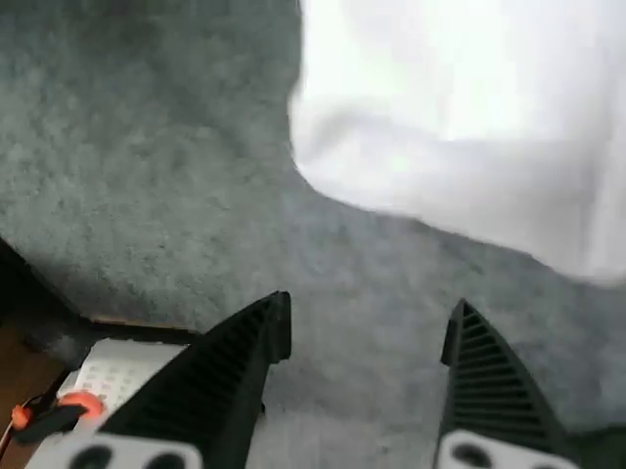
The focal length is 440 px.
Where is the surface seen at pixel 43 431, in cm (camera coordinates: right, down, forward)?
(-15.2, 10.7, 24.0)

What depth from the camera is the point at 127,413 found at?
0.08 metres

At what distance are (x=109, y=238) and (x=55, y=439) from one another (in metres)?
0.13

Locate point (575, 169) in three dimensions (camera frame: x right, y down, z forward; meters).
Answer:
(0.094, -0.024, 0.164)

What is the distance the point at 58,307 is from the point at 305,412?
5.82 inches

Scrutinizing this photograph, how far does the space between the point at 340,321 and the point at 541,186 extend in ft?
0.36

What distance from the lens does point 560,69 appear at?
0.15m

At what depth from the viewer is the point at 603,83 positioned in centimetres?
14.7

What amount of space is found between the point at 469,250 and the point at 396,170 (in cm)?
4.9

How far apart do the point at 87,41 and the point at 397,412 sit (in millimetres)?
234

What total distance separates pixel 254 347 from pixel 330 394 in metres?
0.16

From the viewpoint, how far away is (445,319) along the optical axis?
0.693 feet

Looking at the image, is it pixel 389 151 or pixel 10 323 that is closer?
pixel 389 151

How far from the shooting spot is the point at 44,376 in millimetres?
258

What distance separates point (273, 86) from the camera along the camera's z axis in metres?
0.16

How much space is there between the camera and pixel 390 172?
0.17 metres

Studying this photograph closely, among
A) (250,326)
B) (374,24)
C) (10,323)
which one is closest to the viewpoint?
(250,326)

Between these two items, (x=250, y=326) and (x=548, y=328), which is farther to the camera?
(x=548, y=328)

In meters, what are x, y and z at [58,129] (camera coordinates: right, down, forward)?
(-0.106, -0.042, 0.177)

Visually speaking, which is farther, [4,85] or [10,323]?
[10,323]

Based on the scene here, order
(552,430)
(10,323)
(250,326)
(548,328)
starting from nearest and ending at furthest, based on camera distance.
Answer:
(552,430) < (250,326) < (548,328) < (10,323)

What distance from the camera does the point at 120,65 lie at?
16.0 cm

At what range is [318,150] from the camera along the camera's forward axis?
17.1cm
